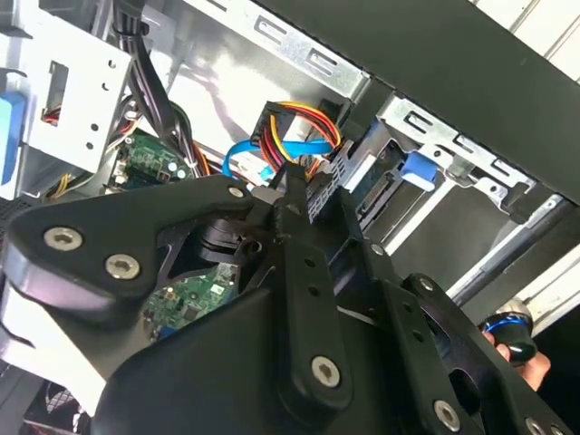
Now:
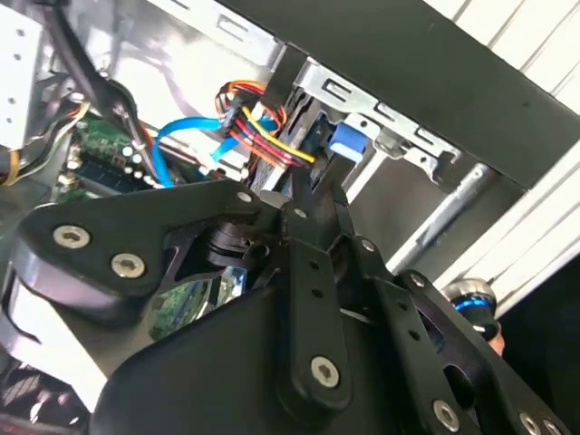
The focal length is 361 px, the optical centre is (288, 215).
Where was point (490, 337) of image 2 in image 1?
[529, 357]
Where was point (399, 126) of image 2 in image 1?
[476, 157]
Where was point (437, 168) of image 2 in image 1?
[506, 197]
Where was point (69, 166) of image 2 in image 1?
[117, 181]
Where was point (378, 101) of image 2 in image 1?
[458, 134]
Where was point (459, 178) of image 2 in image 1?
[530, 209]
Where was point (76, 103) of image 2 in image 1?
[128, 121]
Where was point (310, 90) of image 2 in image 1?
[391, 121]
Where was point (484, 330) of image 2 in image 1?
[520, 349]
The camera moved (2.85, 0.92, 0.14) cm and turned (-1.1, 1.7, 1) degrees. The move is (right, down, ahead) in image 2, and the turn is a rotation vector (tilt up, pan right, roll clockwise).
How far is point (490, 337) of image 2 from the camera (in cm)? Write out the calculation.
Match in image 1: (529, 357)
Lens distortion: small
Without the rotation = (529, 357) rotated by (1.1, -1.7, -1) degrees = (514, 342)
Parallax in x = 514 - 490 = 24 px
Pixels from centre = 514 - 288 = 226 px
Depth = (focal length · move right - pixels from centre · move ahead) / parallax = (361 · 2.85 - 226 · 0.14) / 24 = (1028.85 - 31.64) / 24 = 997.21 / 24 = 41.6 cm
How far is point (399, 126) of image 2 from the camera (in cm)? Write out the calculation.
Match in image 1: (476, 157)
Lens distortion: small
Without the rotation = (476, 157) rotated by (1.1, -1.7, -1) degrees = (462, 148)
Parallax in x = 462 - 399 = 63 px
Pixels from centre = 462 - 288 = 174 px
Depth = (focal length · move right - pixels from centre · move ahead) / parallax = (361 · 2.85 - 174 · 0.14) / 63 = (1028.85 - 24.36) / 63 = 1004.49 / 63 = 15.9 cm
